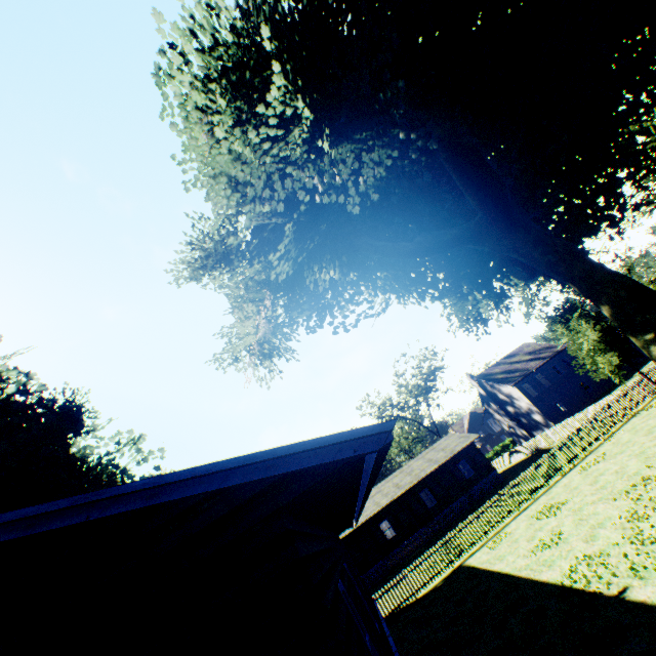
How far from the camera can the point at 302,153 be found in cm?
1375

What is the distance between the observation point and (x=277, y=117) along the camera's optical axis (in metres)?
14.4

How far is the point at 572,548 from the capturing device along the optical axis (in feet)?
34.3

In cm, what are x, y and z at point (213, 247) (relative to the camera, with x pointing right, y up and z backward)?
(-763, 537, -2191)

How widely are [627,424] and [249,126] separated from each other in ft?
86.0

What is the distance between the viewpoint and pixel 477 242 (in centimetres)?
2092

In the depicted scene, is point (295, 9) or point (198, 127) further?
point (295, 9)

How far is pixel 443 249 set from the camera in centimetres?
2038

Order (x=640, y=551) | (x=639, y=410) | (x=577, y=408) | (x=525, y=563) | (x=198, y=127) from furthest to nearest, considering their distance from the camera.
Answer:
(x=577, y=408), (x=639, y=410), (x=198, y=127), (x=525, y=563), (x=640, y=551)

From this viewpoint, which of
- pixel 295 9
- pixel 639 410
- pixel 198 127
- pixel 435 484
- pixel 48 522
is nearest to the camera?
pixel 48 522

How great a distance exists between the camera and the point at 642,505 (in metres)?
9.95

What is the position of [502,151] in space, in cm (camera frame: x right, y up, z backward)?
(1047, 1060, -1966)

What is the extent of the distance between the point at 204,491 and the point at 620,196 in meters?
34.0

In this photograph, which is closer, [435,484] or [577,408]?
[435,484]

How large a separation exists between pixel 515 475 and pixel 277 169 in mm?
33275

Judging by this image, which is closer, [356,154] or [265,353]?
[356,154]

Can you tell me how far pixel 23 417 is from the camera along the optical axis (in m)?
11.3

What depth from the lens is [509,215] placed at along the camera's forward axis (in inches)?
746

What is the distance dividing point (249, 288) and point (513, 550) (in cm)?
2172

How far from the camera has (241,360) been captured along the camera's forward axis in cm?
2559

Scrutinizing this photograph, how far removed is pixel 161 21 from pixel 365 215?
1783cm

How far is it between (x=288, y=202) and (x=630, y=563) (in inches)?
740

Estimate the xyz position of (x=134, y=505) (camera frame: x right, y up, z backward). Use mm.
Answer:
(-1654, -1523, -2809)
